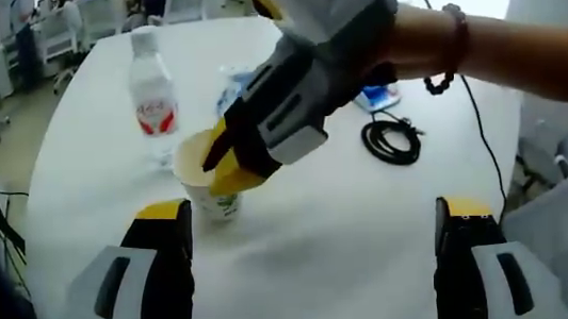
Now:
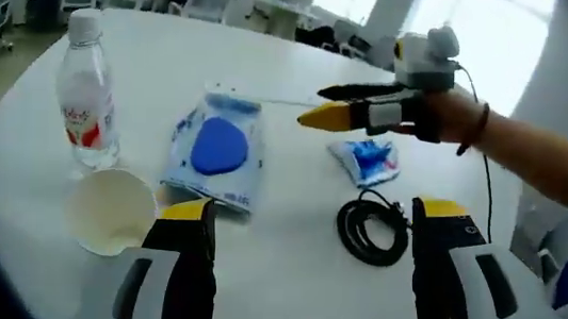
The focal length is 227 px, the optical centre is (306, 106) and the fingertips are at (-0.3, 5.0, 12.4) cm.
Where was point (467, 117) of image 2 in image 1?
[439, 36]
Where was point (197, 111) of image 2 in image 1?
[227, 89]
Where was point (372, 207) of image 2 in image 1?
[385, 125]
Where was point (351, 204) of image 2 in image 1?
[368, 126]
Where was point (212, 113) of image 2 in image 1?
[239, 87]
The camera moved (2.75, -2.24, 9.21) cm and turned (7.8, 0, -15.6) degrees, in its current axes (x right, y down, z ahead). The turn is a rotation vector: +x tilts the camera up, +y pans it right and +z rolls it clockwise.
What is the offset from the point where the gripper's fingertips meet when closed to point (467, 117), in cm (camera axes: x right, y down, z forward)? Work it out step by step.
In image 1: (439, 36)
Lens distortion: too large to triangulate
Depth by eye ≈ 20.6 cm
Right of the camera ≈ 17.9 cm
Down from the camera ≈ 1.3 cm
Offset = (right, down, depth) - fingertips = (17.9, 1.3, 20.6) - (-0.3, 5.0, 12.4) = (18.2, -3.7, 8.2) cm
Between the fingers? no
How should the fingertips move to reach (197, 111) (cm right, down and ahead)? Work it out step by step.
In image 1: (227, 89)
Lens distortion: too large to triangulate
Depth by eye ≈ 33.0 cm
Right of the camera ≈ -17.2 cm
Down from the camera ≈ 0.8 cm
Offset = (right, down, depth) - fingertips = (-17.2, 0.8, 33.0) - (-0.3, 5.0, 12.4) = (-16.9, -4.2, 20.6) cm
Between the fingers? no
